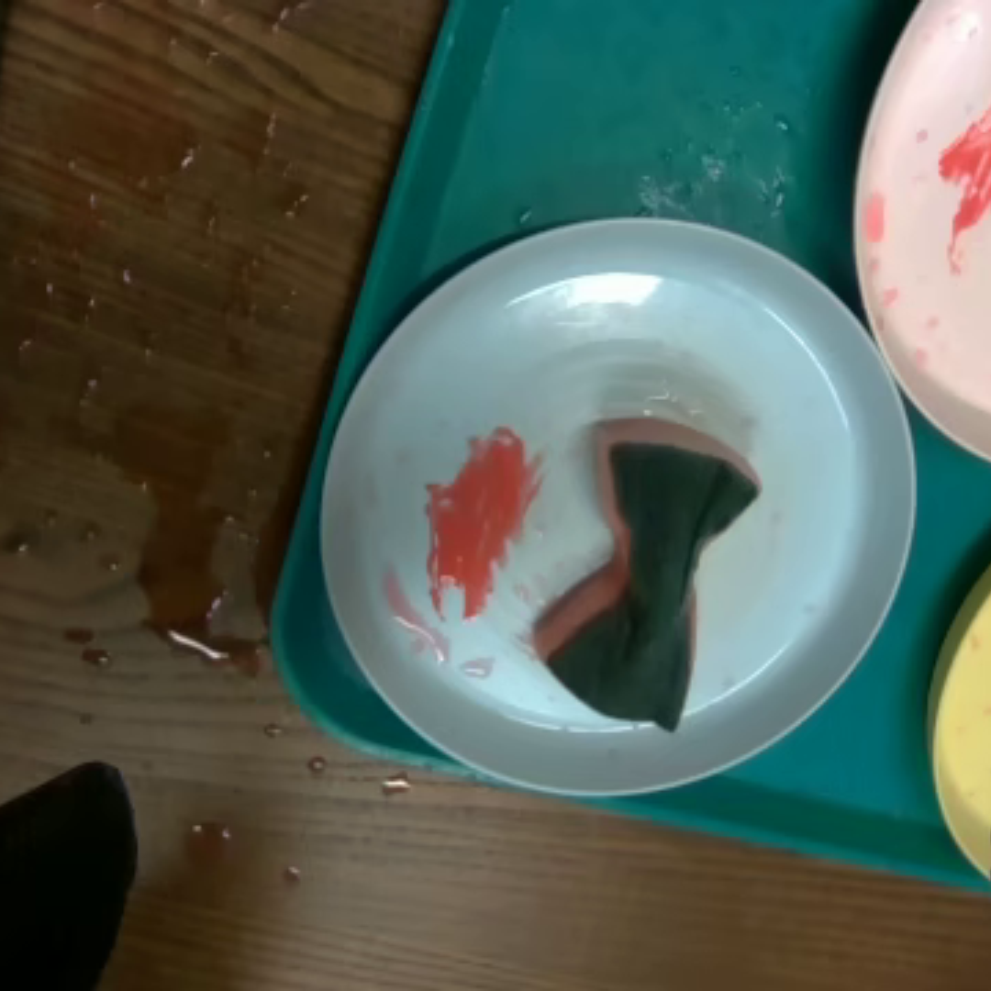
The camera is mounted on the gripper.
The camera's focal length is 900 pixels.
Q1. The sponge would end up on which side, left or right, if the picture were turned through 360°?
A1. Right

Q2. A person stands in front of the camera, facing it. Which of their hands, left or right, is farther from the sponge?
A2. Right

